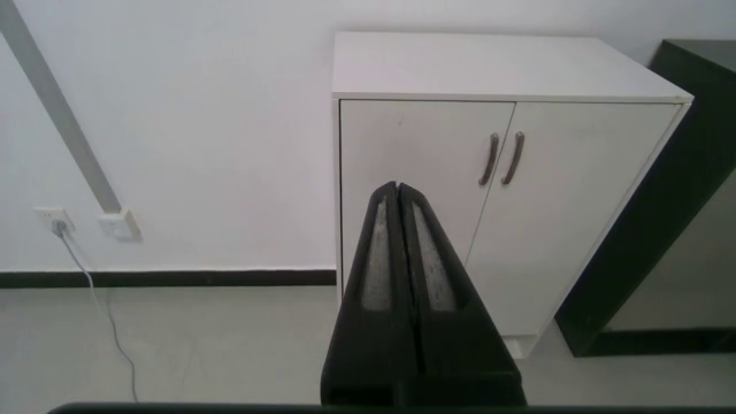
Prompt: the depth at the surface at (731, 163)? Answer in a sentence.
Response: The surface at (731, 163) sits 701 millimeters from the camera.

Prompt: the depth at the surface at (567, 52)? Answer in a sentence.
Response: The surface at (567, 52) sits 746 millimeters from the camera.

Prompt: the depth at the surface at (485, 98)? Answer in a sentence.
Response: The surface at (485, 98) sits 584 millimeters from the camera.

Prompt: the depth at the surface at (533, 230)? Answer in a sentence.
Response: The surface at (533, 230) sits 797 millimeters from the camera.

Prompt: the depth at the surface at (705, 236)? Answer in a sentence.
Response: The surface at (705, 236) sits 828 millimeters from the camera.

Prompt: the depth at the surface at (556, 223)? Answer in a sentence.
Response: The surface at (556, 223) sits 787 millimeters from the camera.

